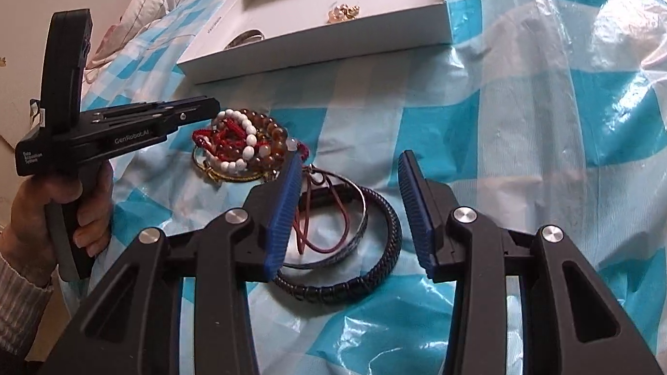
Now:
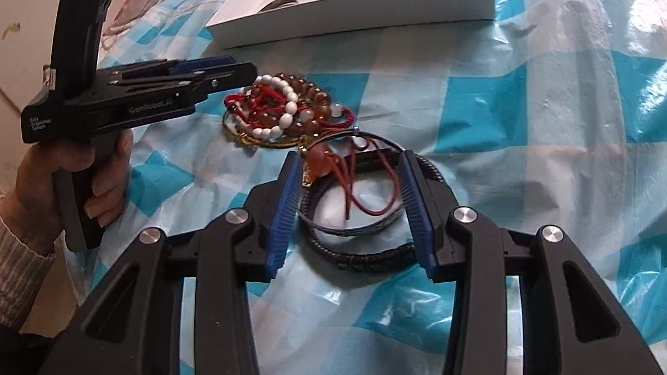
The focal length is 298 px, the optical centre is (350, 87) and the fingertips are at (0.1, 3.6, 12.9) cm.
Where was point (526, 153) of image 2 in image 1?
[475, 186]
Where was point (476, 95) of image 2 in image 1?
[430, 126]
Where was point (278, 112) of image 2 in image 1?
[240, 145]
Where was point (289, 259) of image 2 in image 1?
[254, 291]
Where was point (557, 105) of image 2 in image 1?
[509, 134]
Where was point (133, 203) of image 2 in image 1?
[117, 238]
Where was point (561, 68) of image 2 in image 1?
[515, 94]
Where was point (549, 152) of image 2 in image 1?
[500, 184]
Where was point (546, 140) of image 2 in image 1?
[497, 171]
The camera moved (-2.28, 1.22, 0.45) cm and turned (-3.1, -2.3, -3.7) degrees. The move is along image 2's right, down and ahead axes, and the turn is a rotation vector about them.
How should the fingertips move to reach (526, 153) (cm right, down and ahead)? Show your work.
In image 1: (475, 186)
Lens distortion: too large to triangulate
Estimated depth: about 12.3 cm
Right of the camera: about 8.5 cm
Down from the camera: about 3.2 cm
From the fingertips = (right, down, depth) - fingertips = (8.5, 3.2, 12.3) - (0.1, 3.6, 12.9) = (8.4, -0.4, -0.6) cm
Would closing now pinch that exact spot? no
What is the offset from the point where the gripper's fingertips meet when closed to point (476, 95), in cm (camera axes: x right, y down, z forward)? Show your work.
In image 1: (430, 126)
Lens distortion: too large to triangulate
Estimated depth: about 16.8 cm
Right of the camera: about 7.6 cm
Down from the camera: about 0.5 cm
From the fingertips = (right, down, depth) - fingertips = (7.6, 0.5, 16.8) - (0.1, 3.6, 12.9) = (7.5, -3.1, 3.9) cm
Would closing now pinch that exact spot? no
